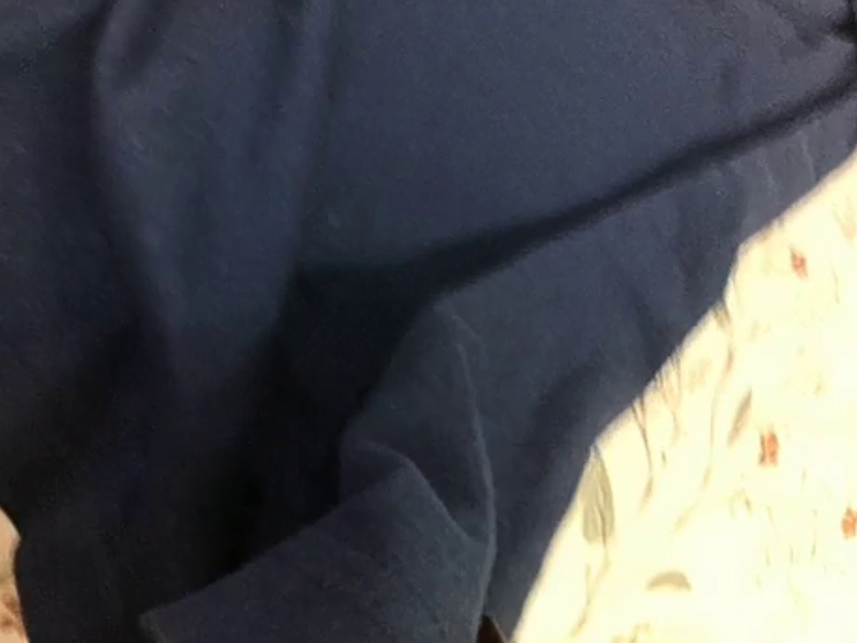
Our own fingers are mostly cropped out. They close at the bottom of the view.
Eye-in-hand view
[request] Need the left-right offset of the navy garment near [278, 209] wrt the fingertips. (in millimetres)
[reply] 38 mm left.
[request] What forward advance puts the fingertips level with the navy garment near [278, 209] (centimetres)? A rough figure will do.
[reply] 11 cm.
